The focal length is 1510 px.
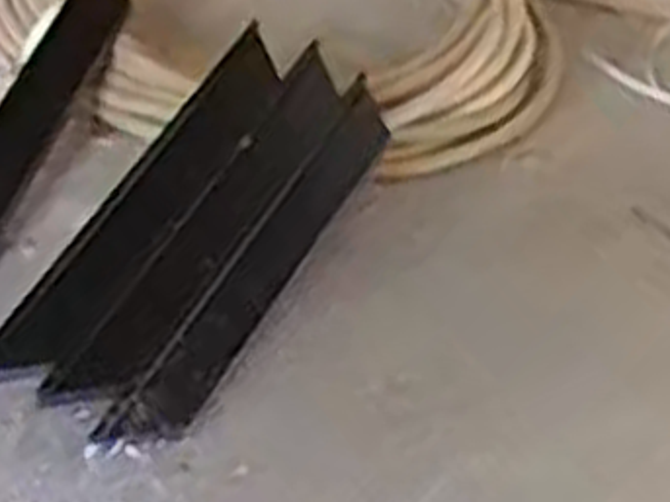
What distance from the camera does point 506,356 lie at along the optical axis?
0.930 metres

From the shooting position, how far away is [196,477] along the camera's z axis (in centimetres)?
83.3

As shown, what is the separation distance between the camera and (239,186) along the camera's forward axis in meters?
0.964

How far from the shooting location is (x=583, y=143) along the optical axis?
1.132 meters

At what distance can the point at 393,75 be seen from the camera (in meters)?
1.097

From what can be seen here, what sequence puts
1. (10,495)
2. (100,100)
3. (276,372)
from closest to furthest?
(10,495)
(276,372)
(100,100)

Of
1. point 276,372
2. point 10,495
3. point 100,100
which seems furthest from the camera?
point 100,100

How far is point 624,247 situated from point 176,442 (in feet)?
1.164

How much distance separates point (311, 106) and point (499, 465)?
28.5cm

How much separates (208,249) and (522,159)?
0.278 meters

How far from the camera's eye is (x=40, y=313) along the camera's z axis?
88.1cm

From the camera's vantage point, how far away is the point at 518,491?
0.858 m

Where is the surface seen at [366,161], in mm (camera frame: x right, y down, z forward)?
(19, -58, 1003)

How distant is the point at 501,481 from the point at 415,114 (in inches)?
12.44

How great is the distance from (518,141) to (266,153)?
219mm

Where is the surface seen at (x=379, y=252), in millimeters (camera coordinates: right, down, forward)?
(27, 2, 964)

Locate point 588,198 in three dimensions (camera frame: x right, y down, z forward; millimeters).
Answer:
(172, -35, 1079)

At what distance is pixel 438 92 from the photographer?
3.635 ft

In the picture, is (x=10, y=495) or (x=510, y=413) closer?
(x=10, y=495)

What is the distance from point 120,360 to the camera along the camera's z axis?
34.15 inches

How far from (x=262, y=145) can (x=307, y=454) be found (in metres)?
0.229
